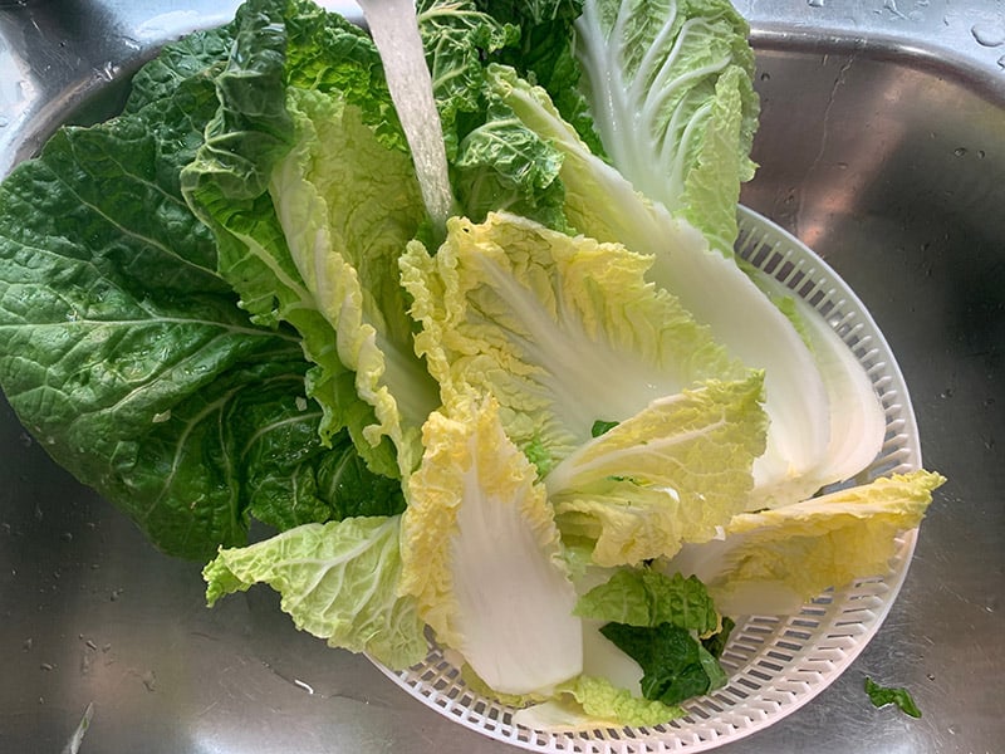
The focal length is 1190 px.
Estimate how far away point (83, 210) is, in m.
0.56
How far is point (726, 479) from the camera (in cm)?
52.8
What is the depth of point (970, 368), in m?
0.72
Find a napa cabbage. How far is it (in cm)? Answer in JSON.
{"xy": [488, 554], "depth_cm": 54.3}
